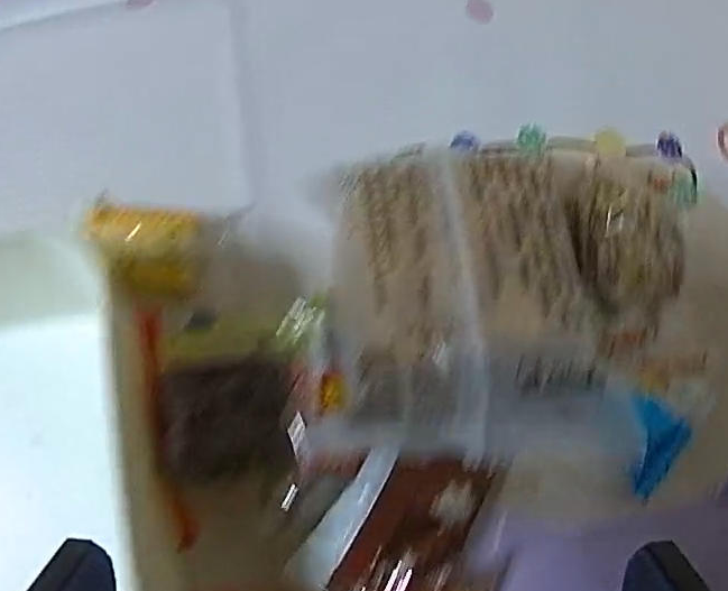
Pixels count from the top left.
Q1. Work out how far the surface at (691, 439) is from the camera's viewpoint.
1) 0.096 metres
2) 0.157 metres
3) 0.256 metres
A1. 3)

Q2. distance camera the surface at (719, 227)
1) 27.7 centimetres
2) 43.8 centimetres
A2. 1)

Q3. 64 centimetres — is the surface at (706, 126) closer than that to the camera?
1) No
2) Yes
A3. 2)

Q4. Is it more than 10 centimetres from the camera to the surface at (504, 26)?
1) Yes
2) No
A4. 1)

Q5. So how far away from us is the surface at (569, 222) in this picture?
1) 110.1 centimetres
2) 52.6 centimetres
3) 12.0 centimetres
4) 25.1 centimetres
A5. 4)

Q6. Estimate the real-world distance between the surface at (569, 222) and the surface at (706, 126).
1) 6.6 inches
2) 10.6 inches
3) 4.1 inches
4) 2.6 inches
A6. 3)

